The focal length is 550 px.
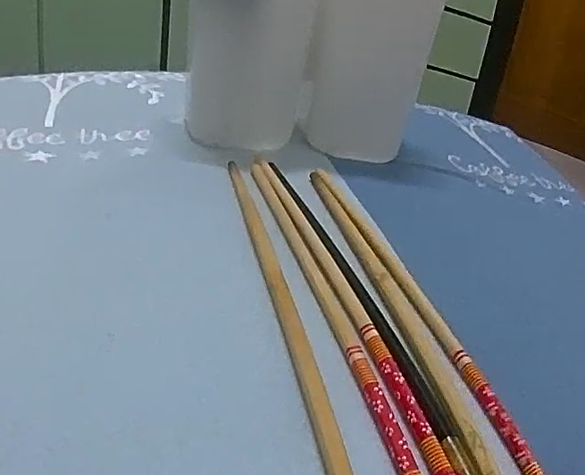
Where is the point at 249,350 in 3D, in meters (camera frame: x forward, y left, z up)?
(0.186, 0.015, -0.039)

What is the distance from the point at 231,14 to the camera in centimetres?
28.5

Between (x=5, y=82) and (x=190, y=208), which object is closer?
(x=190, y=208)

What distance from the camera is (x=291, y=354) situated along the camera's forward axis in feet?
0.61

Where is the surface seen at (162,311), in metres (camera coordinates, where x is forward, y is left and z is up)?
(0.194, 0.047, -0.027)

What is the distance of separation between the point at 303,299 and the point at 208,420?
2.91 inches

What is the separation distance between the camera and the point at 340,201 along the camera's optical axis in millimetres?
290

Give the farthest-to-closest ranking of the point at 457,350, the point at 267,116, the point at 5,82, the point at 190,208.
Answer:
the point at 5,82 > the point at 267,116 > the point at 190,208 > the point at 457,350

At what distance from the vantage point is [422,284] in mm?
248

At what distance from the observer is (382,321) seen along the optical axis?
8.34 inches

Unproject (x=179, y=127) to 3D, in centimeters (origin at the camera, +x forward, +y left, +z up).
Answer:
(34.7, 7.0, 7.3)

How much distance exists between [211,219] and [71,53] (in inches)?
74.12

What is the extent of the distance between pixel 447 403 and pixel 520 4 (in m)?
1.94

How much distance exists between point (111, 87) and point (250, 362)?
0.956 feet

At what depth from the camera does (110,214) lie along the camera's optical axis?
0.24 metres

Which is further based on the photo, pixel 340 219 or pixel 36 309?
pixel 340 219

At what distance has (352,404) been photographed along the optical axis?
0.573 feet

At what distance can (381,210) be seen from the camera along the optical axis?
301 millimetres

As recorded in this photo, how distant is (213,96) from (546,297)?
21.3 centimetres

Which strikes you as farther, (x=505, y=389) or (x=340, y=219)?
(x=340, y=219)

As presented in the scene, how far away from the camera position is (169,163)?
29.9 cm

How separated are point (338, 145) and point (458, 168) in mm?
98

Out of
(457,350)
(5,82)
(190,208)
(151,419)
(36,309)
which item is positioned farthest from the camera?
(5,82)
